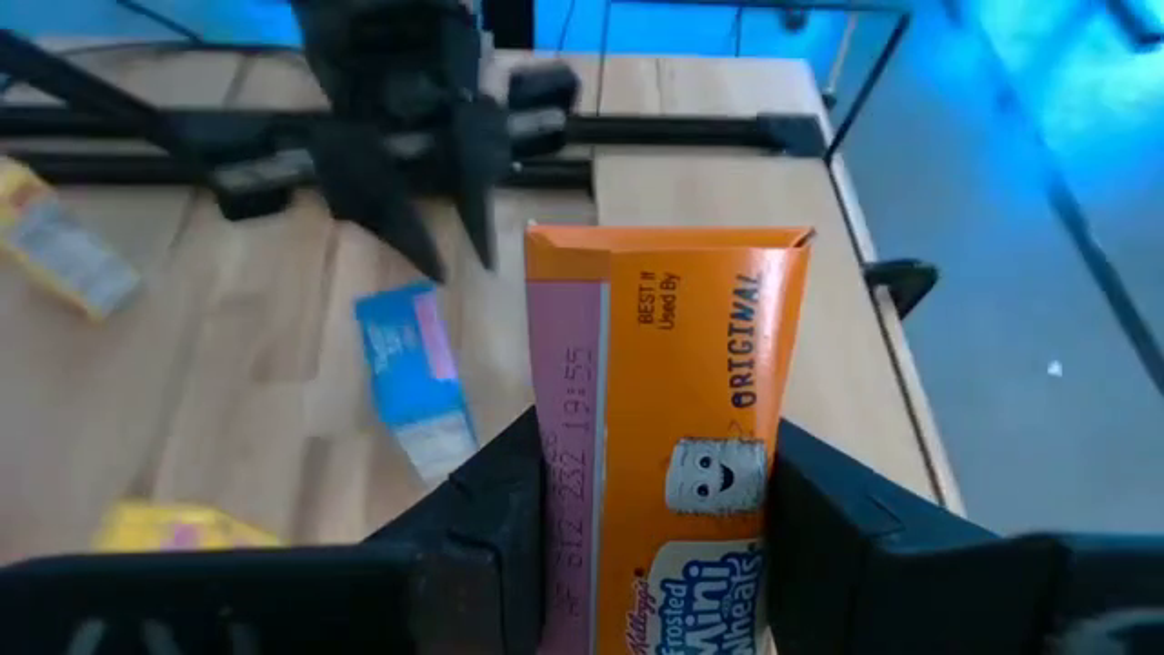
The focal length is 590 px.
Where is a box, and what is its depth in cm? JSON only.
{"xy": [670, 437], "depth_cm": 7.6}
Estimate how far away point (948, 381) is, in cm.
148.5
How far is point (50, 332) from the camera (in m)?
0.422
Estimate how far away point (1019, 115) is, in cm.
205.3
